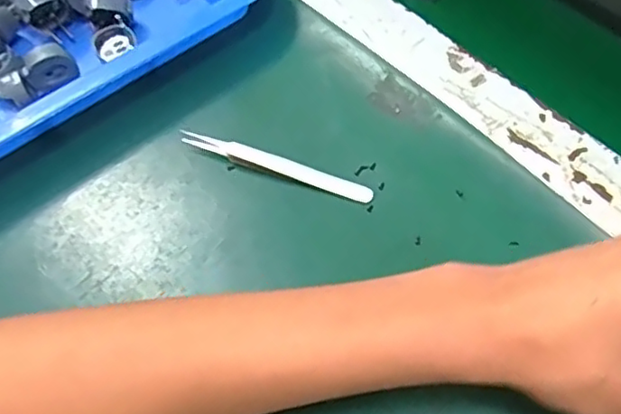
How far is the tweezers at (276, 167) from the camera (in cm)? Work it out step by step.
Opposite edges: (182, 133), (373, 197)
Real size parallel to the image plane ≈ 11.2 cm
Size in pixels = sqrt((373 - 182)^2 + (197 - 133)^2) = 201 px
Focal length ≈ 630 px
Depth = focal length * real size / size in pixels = 630 * 11.2 / 201 = 35.1 cm
